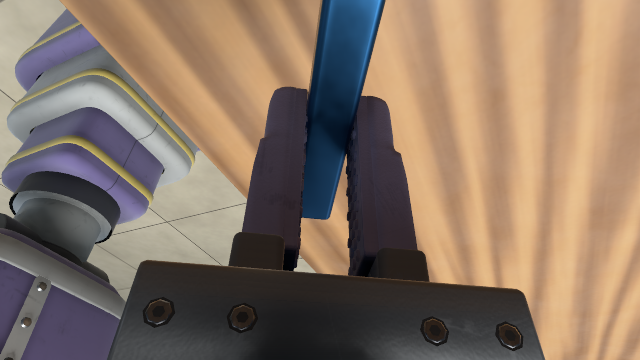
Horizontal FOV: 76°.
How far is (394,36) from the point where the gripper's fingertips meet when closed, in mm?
134

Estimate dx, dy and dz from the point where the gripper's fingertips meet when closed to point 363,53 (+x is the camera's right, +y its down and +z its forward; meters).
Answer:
(0.008, -0.009, -0.030)

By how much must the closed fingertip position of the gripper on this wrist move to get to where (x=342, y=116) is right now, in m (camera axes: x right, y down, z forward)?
(0.004, 0.004, -0.015)

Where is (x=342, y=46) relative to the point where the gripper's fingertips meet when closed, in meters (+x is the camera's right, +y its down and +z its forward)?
(0.003, -0.010, -0.031)

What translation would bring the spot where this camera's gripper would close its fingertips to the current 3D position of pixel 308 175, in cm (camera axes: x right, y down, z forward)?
(-0.6, 2.0, 0.5)

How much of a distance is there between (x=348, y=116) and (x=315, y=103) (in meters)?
0.010

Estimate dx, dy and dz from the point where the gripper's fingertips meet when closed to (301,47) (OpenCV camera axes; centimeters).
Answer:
(-1.4, -6.0, 12.1)

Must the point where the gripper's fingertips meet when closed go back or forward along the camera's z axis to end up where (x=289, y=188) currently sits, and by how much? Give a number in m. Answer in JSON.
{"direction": "back", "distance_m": 0.032}

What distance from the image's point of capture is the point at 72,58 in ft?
1.936

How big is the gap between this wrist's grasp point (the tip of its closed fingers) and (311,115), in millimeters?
15

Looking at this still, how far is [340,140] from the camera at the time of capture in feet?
0.398

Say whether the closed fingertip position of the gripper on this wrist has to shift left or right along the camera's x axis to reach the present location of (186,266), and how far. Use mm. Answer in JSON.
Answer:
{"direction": "left", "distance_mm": 25}

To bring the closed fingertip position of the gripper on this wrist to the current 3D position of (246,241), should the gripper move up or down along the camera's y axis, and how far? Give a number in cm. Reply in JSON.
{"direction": "down", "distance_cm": 3.4}

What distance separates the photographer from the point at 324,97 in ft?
0.358

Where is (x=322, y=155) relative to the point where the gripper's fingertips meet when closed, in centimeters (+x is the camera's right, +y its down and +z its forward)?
(-0.2, 1.4, -0.2)

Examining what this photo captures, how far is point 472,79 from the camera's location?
0.849ft

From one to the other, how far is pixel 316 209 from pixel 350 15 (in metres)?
0.075

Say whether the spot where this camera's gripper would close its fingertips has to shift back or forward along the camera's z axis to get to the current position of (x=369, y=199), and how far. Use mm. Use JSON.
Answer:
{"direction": "back", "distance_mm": 31}

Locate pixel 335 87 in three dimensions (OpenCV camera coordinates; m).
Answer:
(0.004, -0.024, 0.106)
